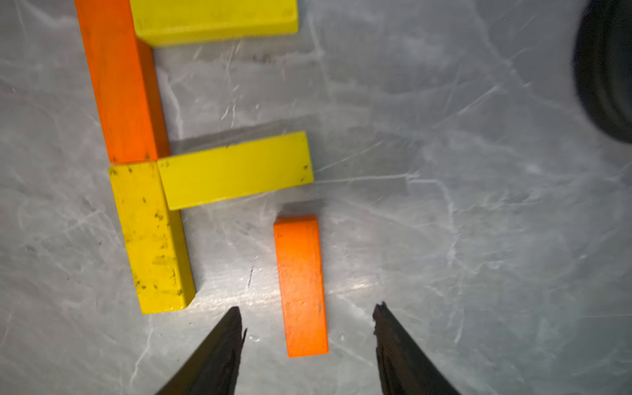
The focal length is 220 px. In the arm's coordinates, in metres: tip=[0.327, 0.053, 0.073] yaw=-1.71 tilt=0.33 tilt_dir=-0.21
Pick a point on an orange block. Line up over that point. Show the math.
Orange block: pixel (300, 284)
Where the gripper would land: (309, 266)
Gap right in the picture: about -0.006 m
Gap up in the picture: about -0.011 m
Picture right, in the arm's axes = (cos(yaw), sin(yaw)) = (cos(-1.71), sin(-1.71)) = (-0.139, -0.990)
Picture up, in the arm's axes = (-sin(yaw), cos(yaw)) = (0.990, -0.139)
Move = gap right * picture right + gap up * picture up = -0.006 * (-0.139, -0.990) + (-0.011) * (0.990, -0.139) = (-0.010, 0.007) m
New position = tip + move = (0.327, 0.053) + (-0.010, 0.007) = (0.317, 0.060) m
Length of the move = sqrt((-0.010)^2 + 0.007^2) = 0.012 m
Lined up already (within 0.02 m)? 0.012 < 0.02, so yes
